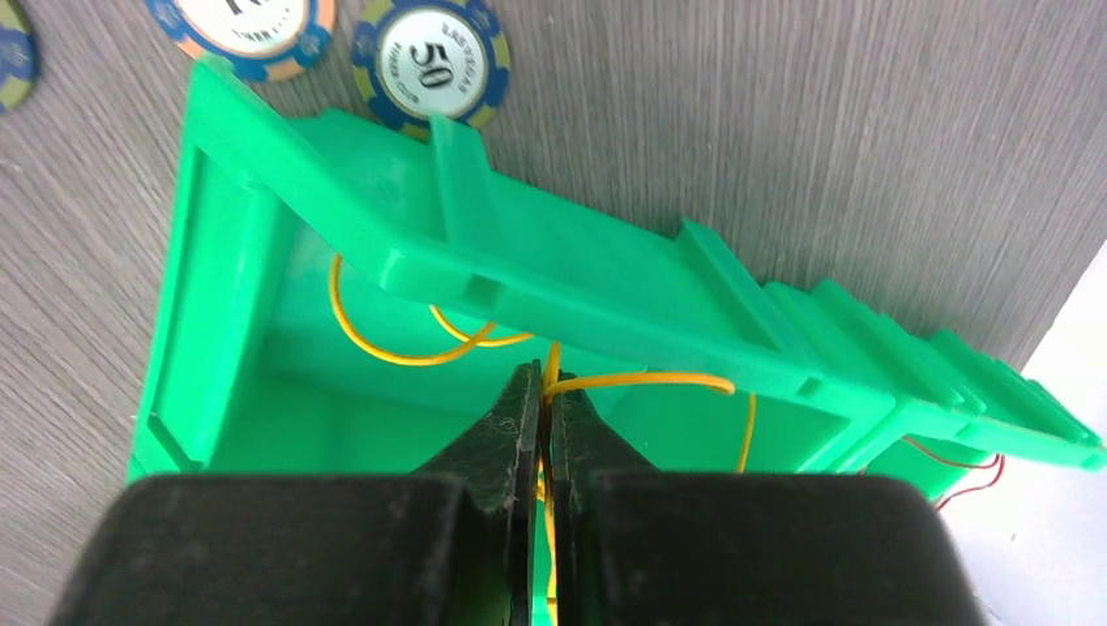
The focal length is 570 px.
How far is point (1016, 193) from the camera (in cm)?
22.7
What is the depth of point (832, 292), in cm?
21.9
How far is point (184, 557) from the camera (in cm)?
3.1
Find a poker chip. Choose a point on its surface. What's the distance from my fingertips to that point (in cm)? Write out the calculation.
Where the fingertips would meet: at (544, 378), depth ~ 14.9 cm
Poker chip: at (270, 33), depth ~ 13.2 cm
Forward = object depth - fingertip depth = 13.2 - 14.9 = -1.7 cm
Right of the fingertips ~ -6.4 cm
Down from the fingertips ~ -8.3 cm
Total distance = sqrt(forward**2 + right**2 + down**2) = sqrt((-1.7)**2 + (-6.4)**2 + (-8.3)**2) = 10.6 cm
